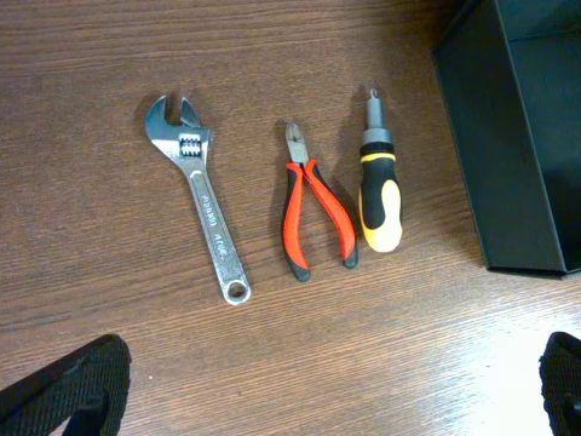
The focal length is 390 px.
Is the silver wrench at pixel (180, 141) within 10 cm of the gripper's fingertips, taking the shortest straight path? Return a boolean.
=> False
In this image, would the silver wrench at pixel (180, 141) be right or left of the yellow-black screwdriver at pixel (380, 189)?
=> Left
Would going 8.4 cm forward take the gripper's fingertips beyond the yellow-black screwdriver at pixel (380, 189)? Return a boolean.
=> False
